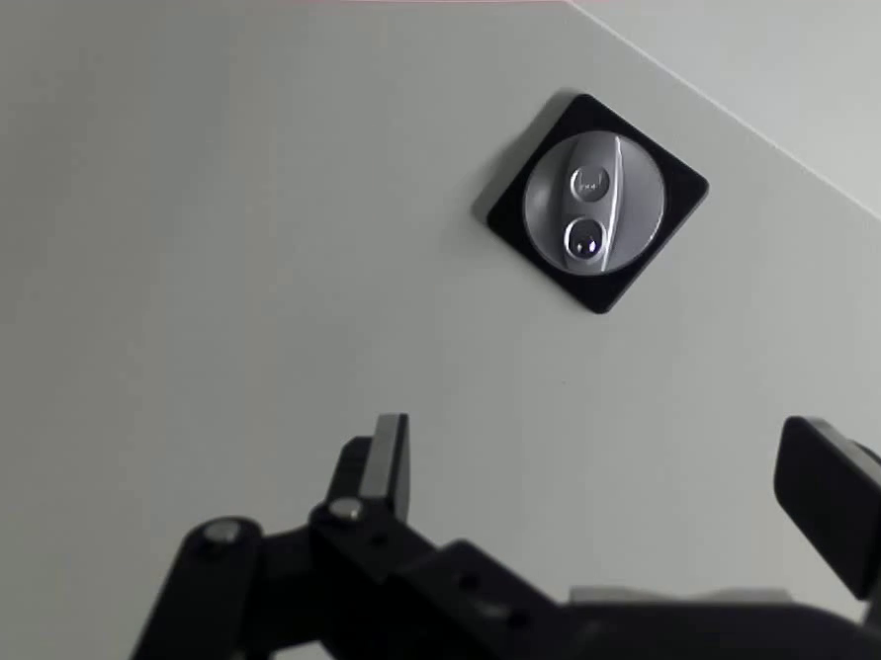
1. To tow the knob seen at <595, 202> further from the centre of the photo, which side of it should the rope be tied to, right or left? Answer in JSON.
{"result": "right"}
2. In photo terms, if a rope tied to the knob seen at <595, 202> is pulled leftwards, does the knob seen at <595, 202> move away from the centre or toward the centre? Answer in JSON.
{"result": "toward the centre"}
